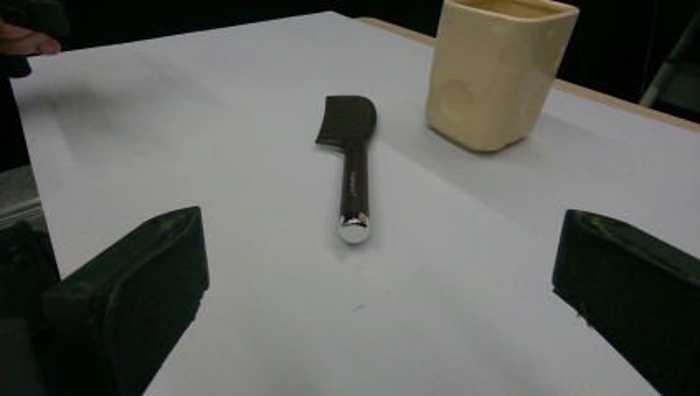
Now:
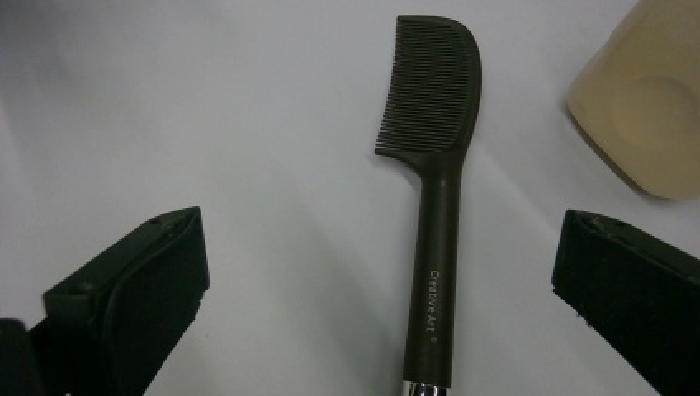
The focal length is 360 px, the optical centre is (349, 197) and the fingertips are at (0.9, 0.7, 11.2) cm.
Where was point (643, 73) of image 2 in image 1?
[445, 82]
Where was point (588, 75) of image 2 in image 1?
[428, 98]
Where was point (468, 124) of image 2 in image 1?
[370, 126]
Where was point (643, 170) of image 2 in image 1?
[469, 136]
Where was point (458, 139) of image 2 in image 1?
[365, 131]
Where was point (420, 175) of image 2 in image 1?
[343, 152]
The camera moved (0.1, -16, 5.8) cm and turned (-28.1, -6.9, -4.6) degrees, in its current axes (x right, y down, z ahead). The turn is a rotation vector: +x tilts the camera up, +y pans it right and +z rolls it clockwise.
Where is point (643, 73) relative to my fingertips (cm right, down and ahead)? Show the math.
Same point in image 1: (445, 82)
Lens distortion: small
Without the rotation = (445, 82) rotated by (28.1, 6.9, 4.6) degrees = (562, -173)
Disparity in y = -173 - 73 = -246 px
Pixels from centre = -173 - 197 = -370 px
Depth = (focal length · move down - pixels from centre · move ahead) / disparity = (360 · (-16) - (-370) · 5.8) / (-246) = (-5760 - (-2146)) / (-246) = -3614 / (-246) = 14.7 cm
Right of the camera = (x - centre x) · depth / focal length = (643 - 349) · 14.7 / 360 = 12.0 cm
Down from the camera = (y - centre y) · depth / focal length = (73 - 197) · 14.7 / 360 = -5.1 cm
Offset = (right, down, depth) - fingertips = (12.0, -5.1, 14.7) - (0.9, 0.7, 11.2) = (11.1, -5.8, 3.5) cm
Between the fingers? no
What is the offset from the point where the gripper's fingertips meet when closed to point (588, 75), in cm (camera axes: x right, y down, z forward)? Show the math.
Same point in image 1: (428, 98)
Lens distortion: small
Without the rotation = (428, 98) rotated by (28.1, 6.9, 4.6) degrees = (530, -143)
Disparity in y = -143 - 75 = -218 px
Pixels from centre = -143 - 197 = -340 px
Depth = (focal length · move down - pixels from centre · move ahead) / disparity = (360 · (-16) - (-340) · 5.8) / (-218) = (-5760 - (-1972)) / (-218) = -3788 / (-218) = 17.4 cm
Right of the camera ≈ 11.7 cm
Down from the camera ≈ -6.0 cm
Offset = (right, down, depth) - fingertips = (11.7, -6.0, 17.4) - (0.9, 0.7, 11.2) = (10.8, -6.7, 6.2) cm
Between the fingers? no
